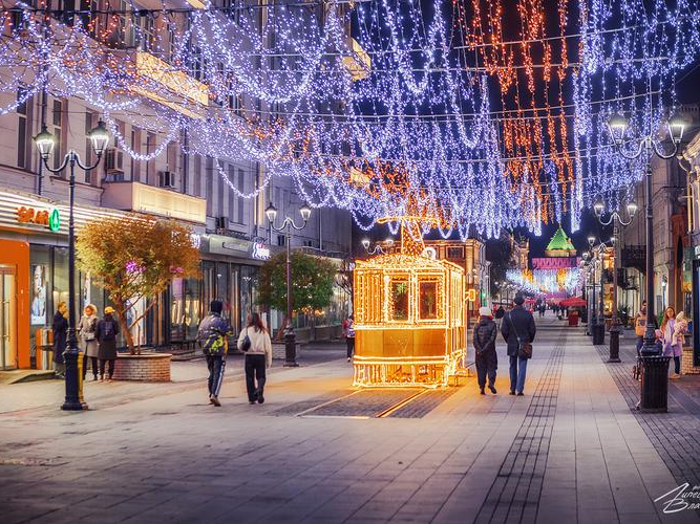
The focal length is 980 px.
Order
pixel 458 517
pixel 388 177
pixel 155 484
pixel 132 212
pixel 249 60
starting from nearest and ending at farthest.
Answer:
pixel 458 517
pixel 155 484
pixel 132 212
pixel 249 60
pixel 388 177

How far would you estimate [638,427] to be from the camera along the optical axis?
13828 millimetres

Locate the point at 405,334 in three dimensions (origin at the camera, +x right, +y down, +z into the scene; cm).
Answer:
(120, 158, 2118)

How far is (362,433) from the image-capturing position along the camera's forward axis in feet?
43.4

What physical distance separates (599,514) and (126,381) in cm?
1711

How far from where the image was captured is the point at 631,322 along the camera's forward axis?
67.8m

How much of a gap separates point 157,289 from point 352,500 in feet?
54.6

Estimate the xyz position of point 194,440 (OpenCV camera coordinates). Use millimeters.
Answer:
(-1998, 2302, 12629)

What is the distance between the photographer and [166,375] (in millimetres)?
23526

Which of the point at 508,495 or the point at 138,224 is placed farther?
the point at 138,224

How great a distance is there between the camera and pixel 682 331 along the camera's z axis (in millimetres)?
23235

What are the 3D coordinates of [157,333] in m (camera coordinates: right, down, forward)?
(-6.79, 2.54, 34.73)

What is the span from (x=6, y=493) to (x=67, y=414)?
7.64 m

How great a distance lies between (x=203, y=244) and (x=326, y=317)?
21.8m

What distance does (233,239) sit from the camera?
41.3 metres

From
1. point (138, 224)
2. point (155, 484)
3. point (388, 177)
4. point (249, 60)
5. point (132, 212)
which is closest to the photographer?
point (155, 484)

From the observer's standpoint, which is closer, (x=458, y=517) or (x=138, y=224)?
(x=458, y=517)

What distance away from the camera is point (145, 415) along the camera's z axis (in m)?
16.1

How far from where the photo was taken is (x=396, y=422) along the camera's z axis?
14.5 meters

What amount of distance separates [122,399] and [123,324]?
219 inches

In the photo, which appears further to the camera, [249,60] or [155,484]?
[249,60]

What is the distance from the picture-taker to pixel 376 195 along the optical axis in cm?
5680

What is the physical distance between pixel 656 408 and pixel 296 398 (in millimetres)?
6737
